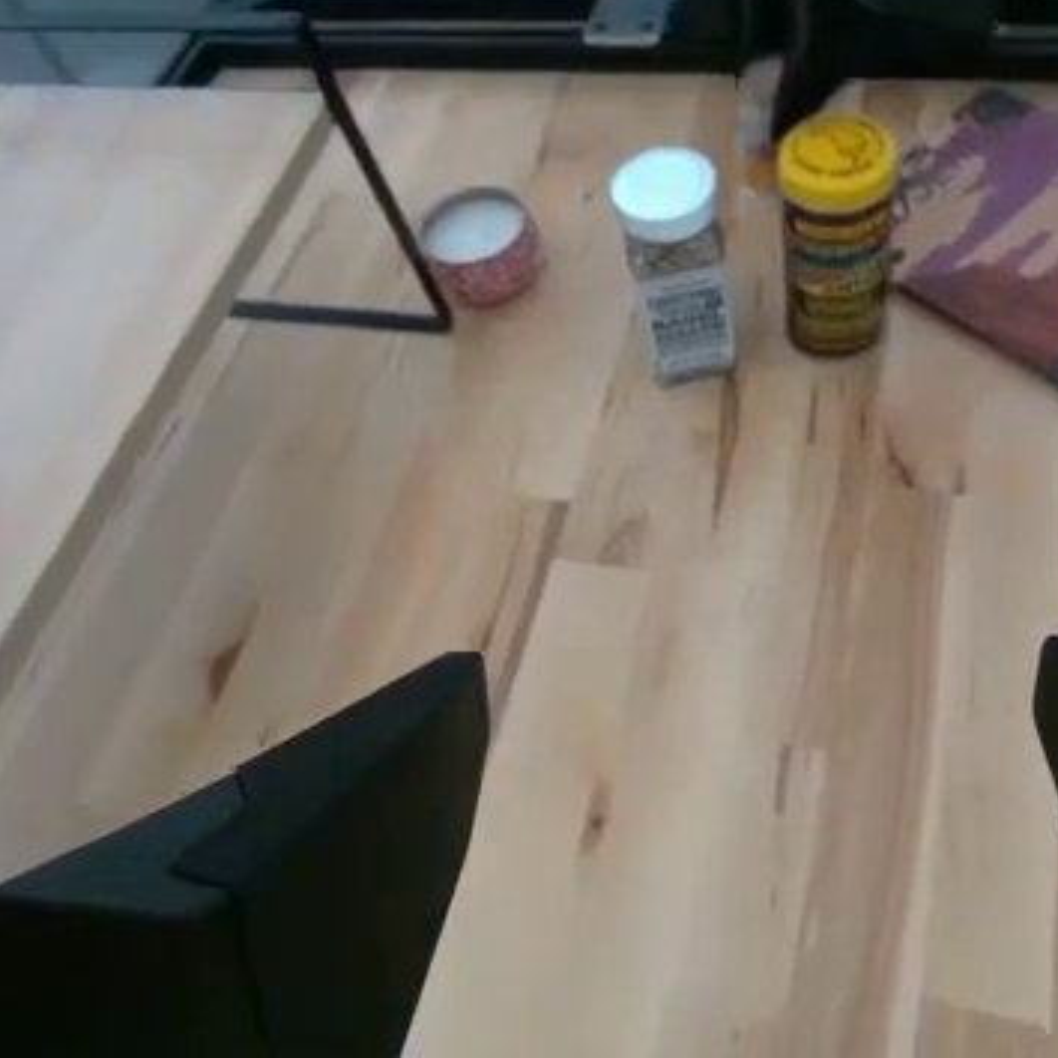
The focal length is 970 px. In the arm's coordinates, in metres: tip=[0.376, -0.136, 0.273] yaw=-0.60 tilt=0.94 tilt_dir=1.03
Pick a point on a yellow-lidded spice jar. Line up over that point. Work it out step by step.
Yellow-lidded spice jar: pixel (838, 147)
Going straight down, the gripper lands at: (763, 1018)
Gap right in the image ≈ 0.047 m
Gap up in the image ≈ 0.306 m
Image right, in the arm's axes = (cos(yaw), sin(yaw)) = (cos(-0.60), sin(-0.60)) = (0.825, -0.565)
Image up, in the arm's axes = (-sin(yaw), cos(yaw)) = (0.565, 0.825)
Move = gap right * image right + gap up * image up = 0.047 * (0.825, -0.565) + 0.306 * (0.565, 0.825) = (0.212, 0.226) m
New position = tip + move = (0.376, -0.136) + (0.212, 0.226) = (0.588, 0.090) m
Distance to move = sqrt(0.212^2 + 0.226^2) = 0.310 m
Lined up to begin with (within 0.02 m)? 0.310 >= 0.02, so no
